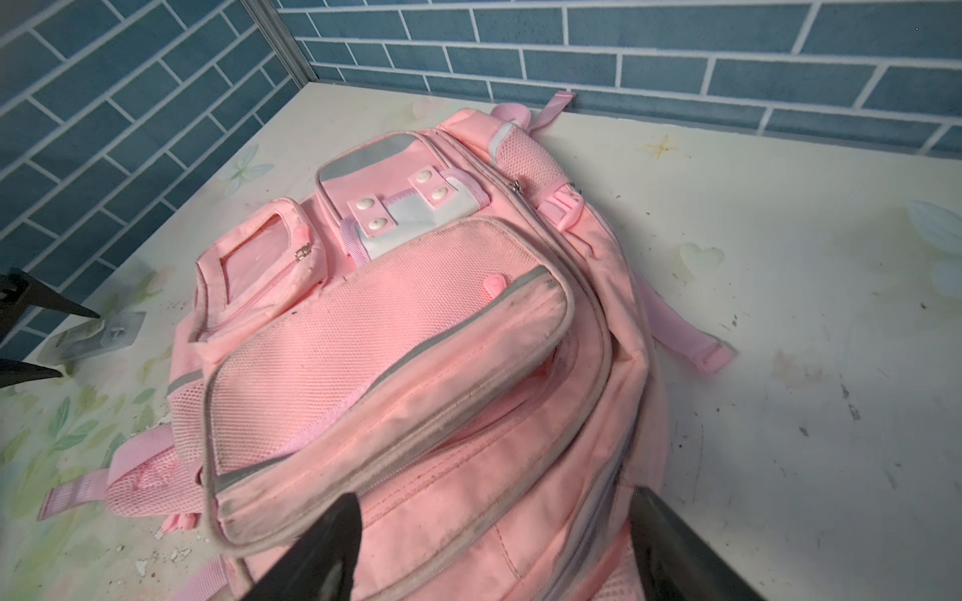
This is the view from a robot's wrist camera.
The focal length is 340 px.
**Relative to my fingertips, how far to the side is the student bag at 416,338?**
For the student bag at 416,338: 40 mm left.

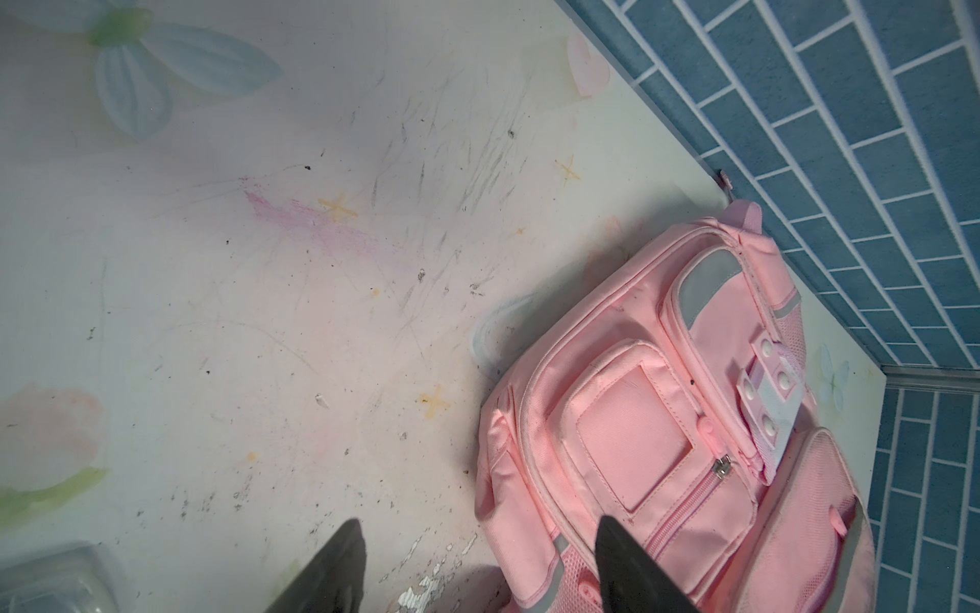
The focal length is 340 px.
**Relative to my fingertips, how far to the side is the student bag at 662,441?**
For the student bag at 662,441: 140 mm right.

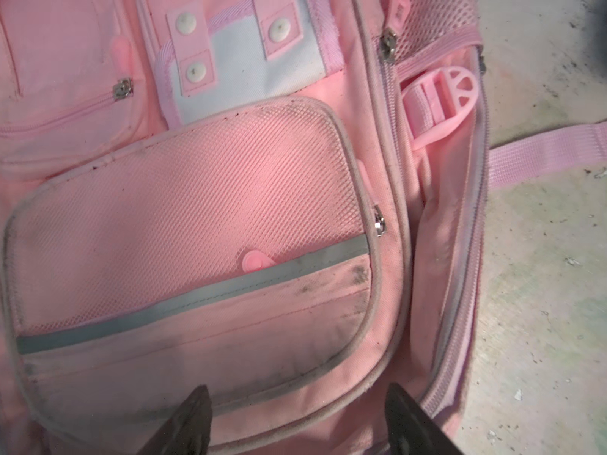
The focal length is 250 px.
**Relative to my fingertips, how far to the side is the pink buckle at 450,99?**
For the pink buckle at 450,99: 78 mm right.

